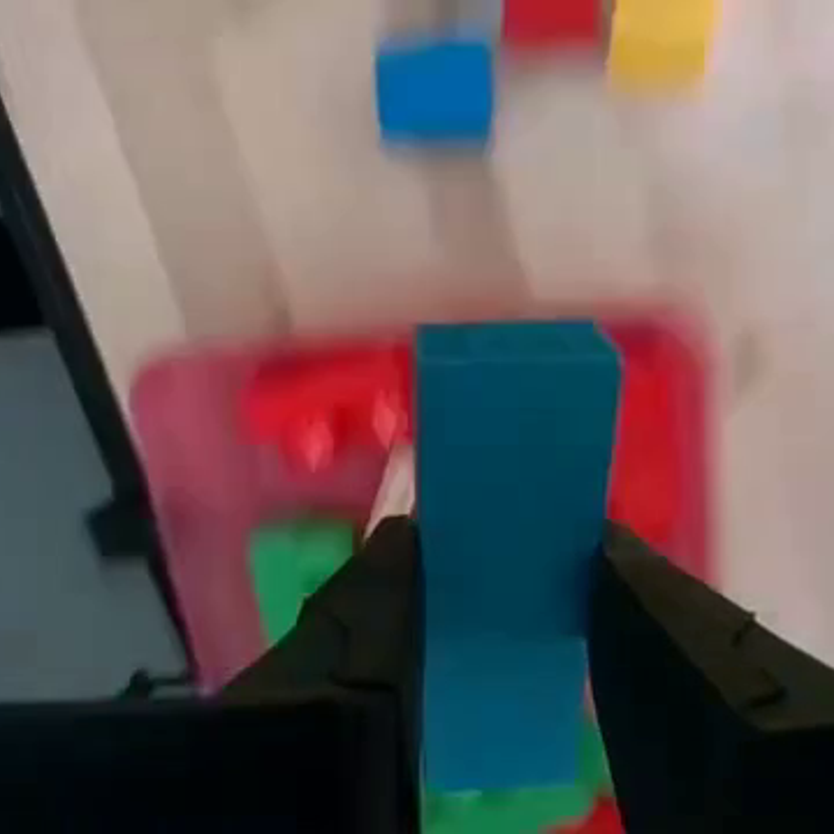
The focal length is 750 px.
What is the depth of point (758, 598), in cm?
29.8
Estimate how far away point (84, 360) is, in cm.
32.6
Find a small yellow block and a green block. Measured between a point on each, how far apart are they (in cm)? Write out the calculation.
Small yellow block: pixel (654, 42), depth ≈ 23.4 cm
Green block: pixel (297, 547), depth ≈ 29.9 cm
Difference in the image plane ≈ 21.1 cm
Depth difference = 29.9 - 23.4 = 6.5 cm
Total distance = √(difference in the image plane² + depth difference²) = √(21.1² + 6.5²) = 22.1 cm
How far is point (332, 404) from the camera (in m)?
0.269
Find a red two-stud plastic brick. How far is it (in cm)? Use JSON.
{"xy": [545, 33], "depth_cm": 23.6}
